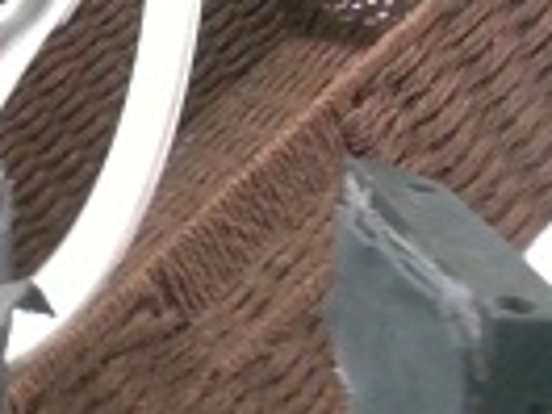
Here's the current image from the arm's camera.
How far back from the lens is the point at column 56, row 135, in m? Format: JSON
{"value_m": 0.53}
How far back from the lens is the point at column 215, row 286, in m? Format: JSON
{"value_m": 0.30}
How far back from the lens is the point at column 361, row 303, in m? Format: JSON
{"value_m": 0.11}
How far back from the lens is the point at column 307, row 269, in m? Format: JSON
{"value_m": 0.33}
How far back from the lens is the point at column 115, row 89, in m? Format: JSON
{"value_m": 0.54}
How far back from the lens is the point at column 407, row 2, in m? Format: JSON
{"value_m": 0.51}
